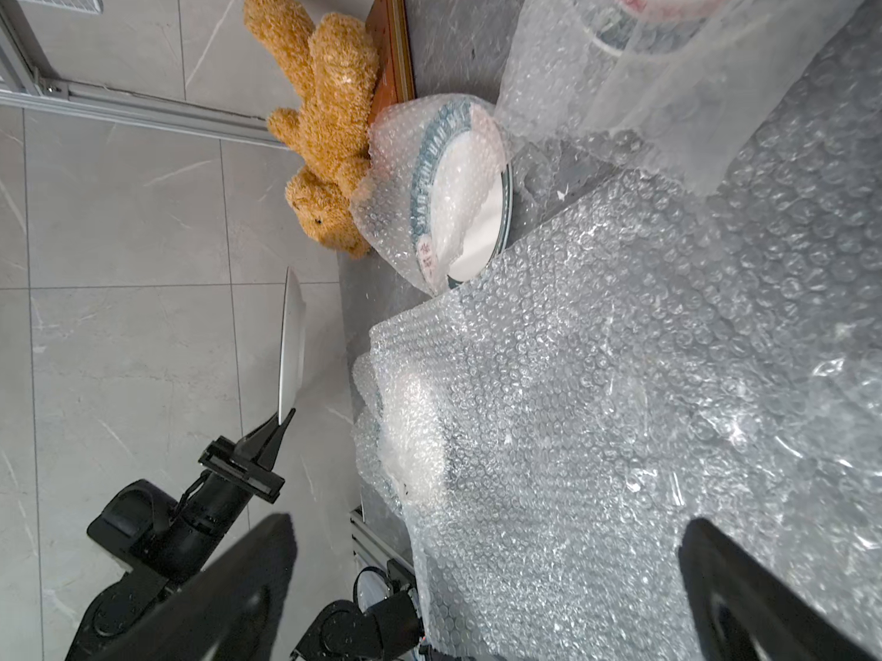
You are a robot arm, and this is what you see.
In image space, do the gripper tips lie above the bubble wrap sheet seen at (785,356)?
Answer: No.
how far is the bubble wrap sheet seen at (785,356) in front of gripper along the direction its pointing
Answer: Approx. 96 mm.
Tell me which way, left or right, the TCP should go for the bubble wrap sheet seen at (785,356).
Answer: Right.
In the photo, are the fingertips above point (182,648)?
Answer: Yes.
